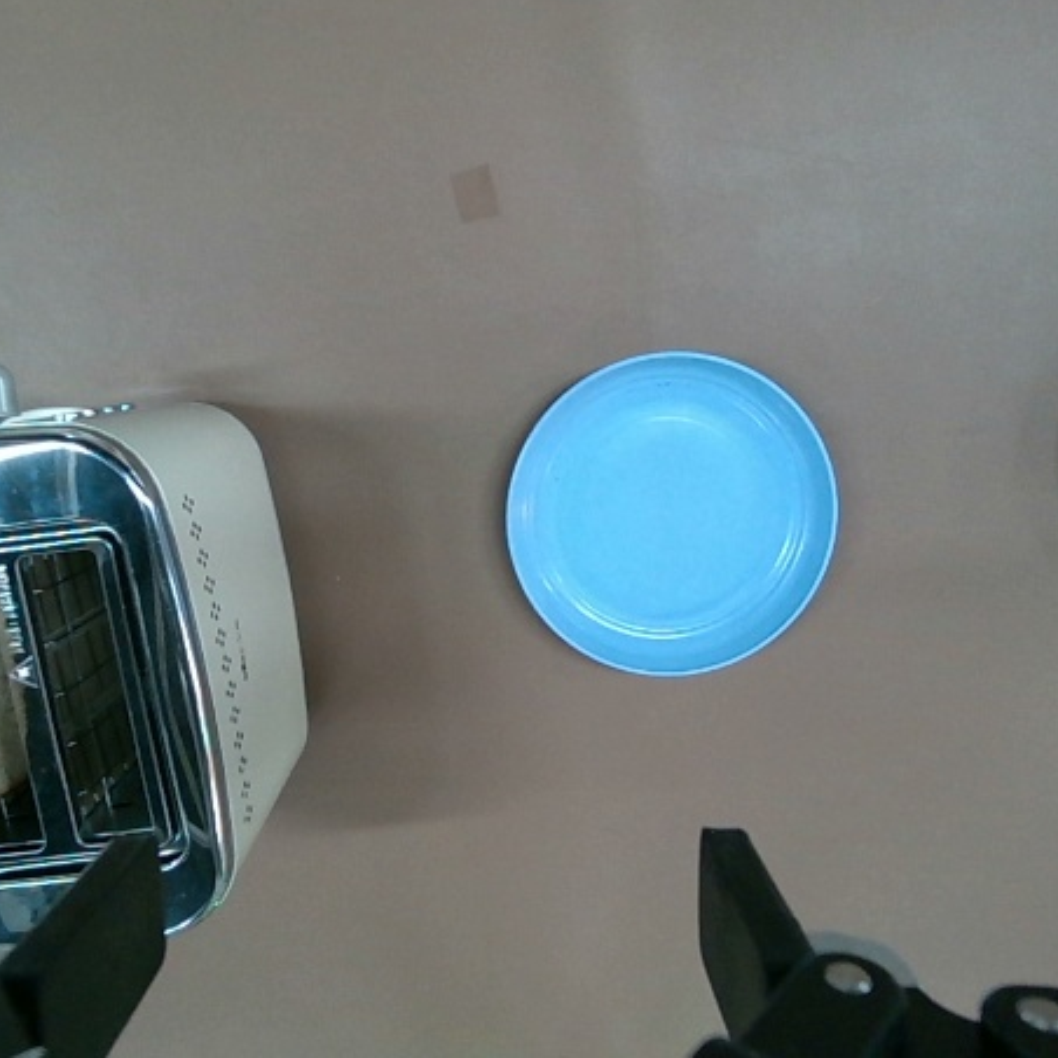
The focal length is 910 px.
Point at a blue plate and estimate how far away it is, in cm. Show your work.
Location: (672, 511)
Endpoints: (506, 538), (837, 491)
Span in pixels = √((837 - 506)² + (538 - 491)²) = 334 px
True span ≈ 20.1 cm
Depth = focal length × true span / span in pixels = 910 × 20.1 / 334 = 54.8 cm
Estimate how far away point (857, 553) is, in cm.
57.1
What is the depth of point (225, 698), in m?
0.431
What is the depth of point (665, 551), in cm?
56.4
